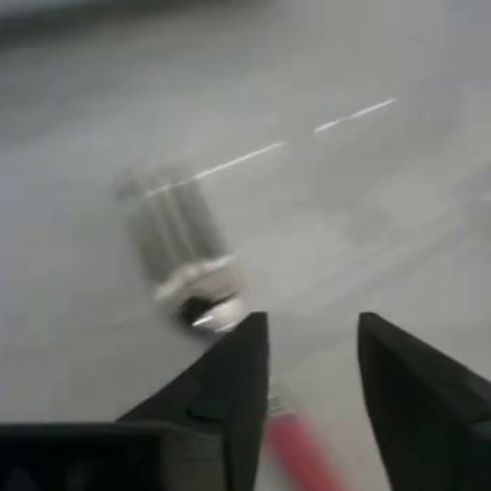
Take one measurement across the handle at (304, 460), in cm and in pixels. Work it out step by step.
Real span: about 1.4 cm
Opposite edges: (285, 472), (322, 450)
Apparent span = sqrt((322 - 285)^2 + (472 - 450)^2) = 43 px
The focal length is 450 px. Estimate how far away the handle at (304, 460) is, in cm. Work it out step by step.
Depth = focal length * real span / apparent span = 450 * 1.4 / 43 = 14.7 cm
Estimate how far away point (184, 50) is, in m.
0.153
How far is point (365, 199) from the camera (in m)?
0.171
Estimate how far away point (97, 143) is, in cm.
14.1
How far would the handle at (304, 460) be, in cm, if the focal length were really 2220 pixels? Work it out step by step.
Depth = focal length * real span / apparent span = 2220 * 1.4 / 43 = 72.3 cm
